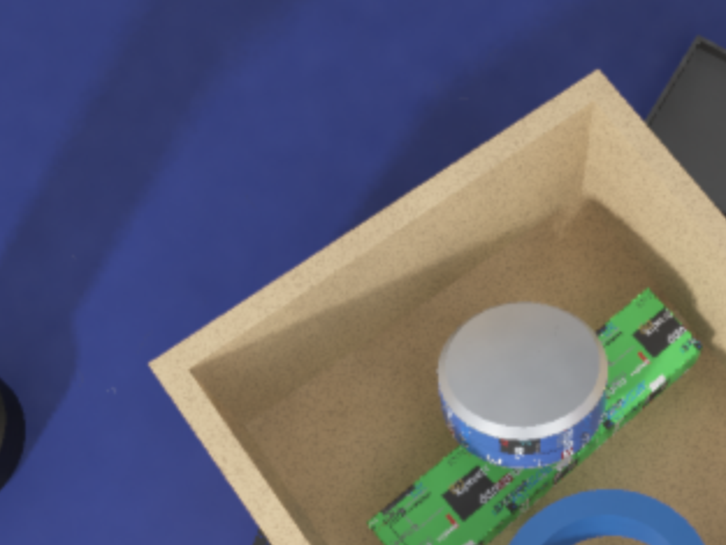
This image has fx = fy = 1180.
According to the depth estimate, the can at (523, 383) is 22.5 inches from the camera.
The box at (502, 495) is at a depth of 23.7 inches.
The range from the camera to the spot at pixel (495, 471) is 23.9 inches.
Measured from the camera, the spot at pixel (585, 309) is 26.3 inches away.
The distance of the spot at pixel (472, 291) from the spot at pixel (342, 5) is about 8.2 inches.
